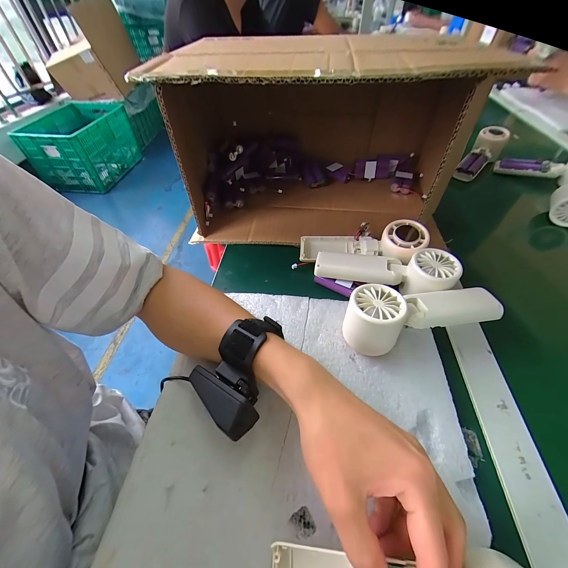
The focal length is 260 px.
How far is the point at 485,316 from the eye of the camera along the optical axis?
271 mm

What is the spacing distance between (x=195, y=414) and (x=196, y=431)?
0.015 meters

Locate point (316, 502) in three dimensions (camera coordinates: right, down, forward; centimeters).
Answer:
(2.6, 17.1, 20.1)

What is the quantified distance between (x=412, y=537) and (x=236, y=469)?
132 millimetres

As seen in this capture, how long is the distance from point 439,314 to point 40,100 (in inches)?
115.21

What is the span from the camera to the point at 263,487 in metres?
0.208

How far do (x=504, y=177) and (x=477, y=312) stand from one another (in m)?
0.462

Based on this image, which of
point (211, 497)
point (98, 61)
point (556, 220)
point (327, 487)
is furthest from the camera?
point (98, 61)

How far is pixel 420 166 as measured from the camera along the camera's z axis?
510 mm

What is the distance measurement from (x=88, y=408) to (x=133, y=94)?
269.8 cm

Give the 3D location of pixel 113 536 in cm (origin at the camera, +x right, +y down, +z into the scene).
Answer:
(-12.3, 18.2, 18.6)

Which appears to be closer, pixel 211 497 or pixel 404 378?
pixel 211 497

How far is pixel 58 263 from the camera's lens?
197 millimetres

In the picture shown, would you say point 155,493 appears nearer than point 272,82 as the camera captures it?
Yes

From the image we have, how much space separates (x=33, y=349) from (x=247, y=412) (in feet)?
0.608

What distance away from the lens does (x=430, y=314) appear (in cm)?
25.6

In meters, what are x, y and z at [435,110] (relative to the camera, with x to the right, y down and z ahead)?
(0.241, -0.276, 0.411)

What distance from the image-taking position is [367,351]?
266 millimetres

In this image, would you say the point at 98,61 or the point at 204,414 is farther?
the point at 98,61

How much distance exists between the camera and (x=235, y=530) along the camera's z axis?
0.190 m

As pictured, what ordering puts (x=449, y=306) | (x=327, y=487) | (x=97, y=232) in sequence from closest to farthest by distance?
1. (x=327, y=487)
2. (x=97, y=232)
3. (x=449, y=306)

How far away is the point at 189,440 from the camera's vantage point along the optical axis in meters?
0.227

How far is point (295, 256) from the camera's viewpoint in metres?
0.391
